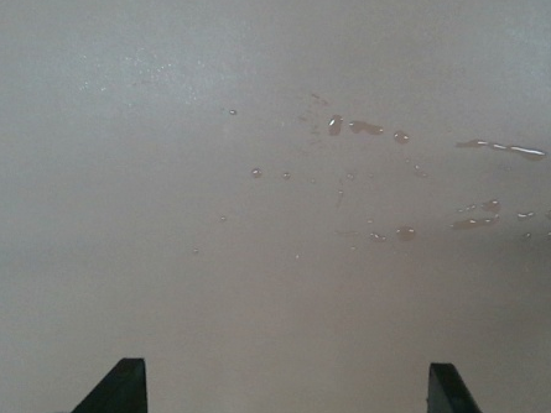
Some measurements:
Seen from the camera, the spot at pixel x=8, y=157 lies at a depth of 642 mm.
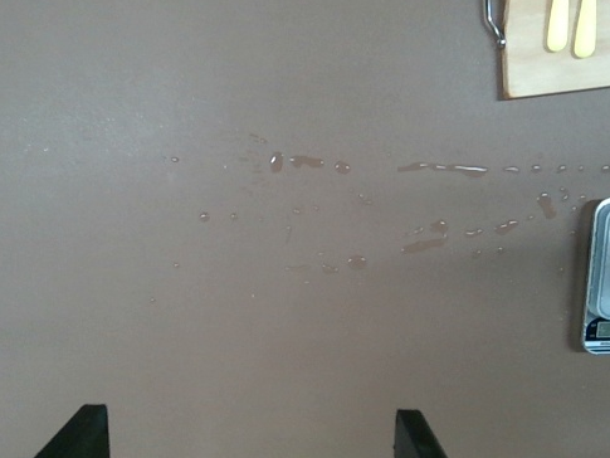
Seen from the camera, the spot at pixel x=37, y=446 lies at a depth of 664 mm.
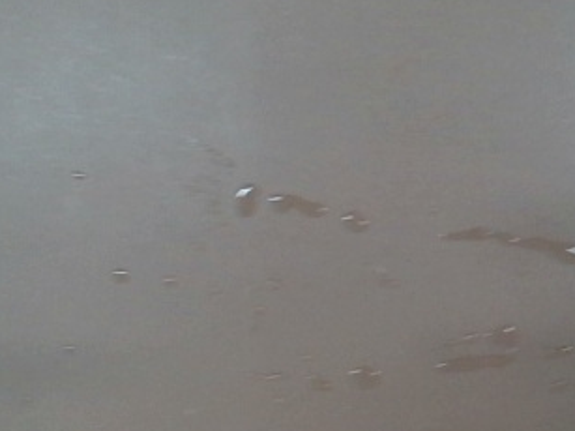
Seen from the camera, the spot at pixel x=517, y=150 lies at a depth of 532 mm.
